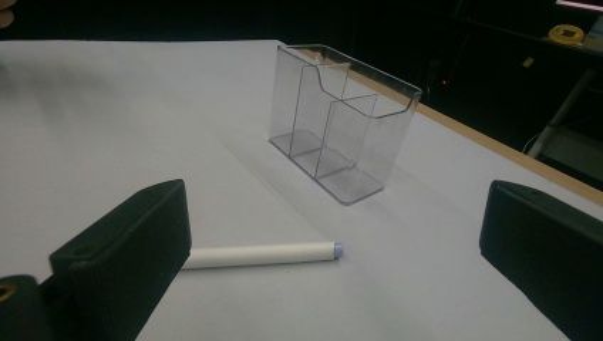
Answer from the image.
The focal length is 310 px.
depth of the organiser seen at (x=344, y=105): 9 inches.
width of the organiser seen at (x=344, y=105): 5 inches.
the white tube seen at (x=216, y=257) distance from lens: 8 inches.
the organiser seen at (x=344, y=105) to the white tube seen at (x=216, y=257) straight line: 6 inches.
